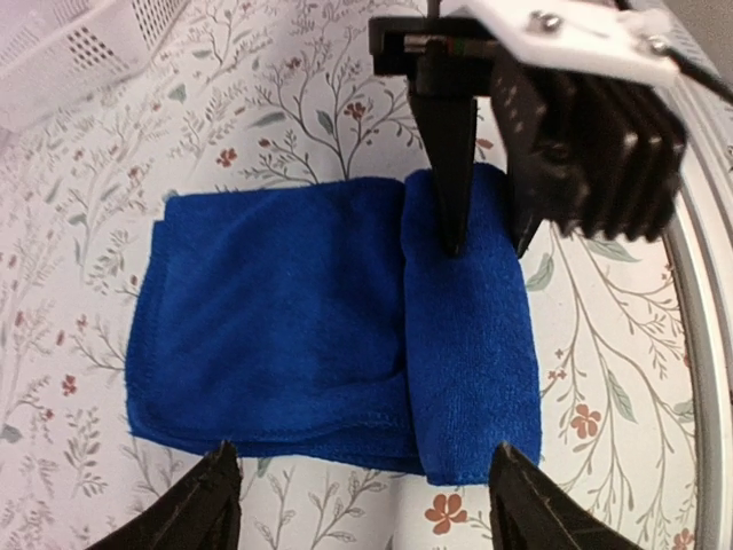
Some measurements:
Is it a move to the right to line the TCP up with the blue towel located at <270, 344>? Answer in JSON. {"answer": false}
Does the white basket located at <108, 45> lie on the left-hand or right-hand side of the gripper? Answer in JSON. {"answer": "left"}
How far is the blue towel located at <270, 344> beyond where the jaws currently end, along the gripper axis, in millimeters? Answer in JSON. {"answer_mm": 88}
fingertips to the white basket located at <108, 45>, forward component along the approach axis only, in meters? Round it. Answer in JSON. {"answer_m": 0.29}
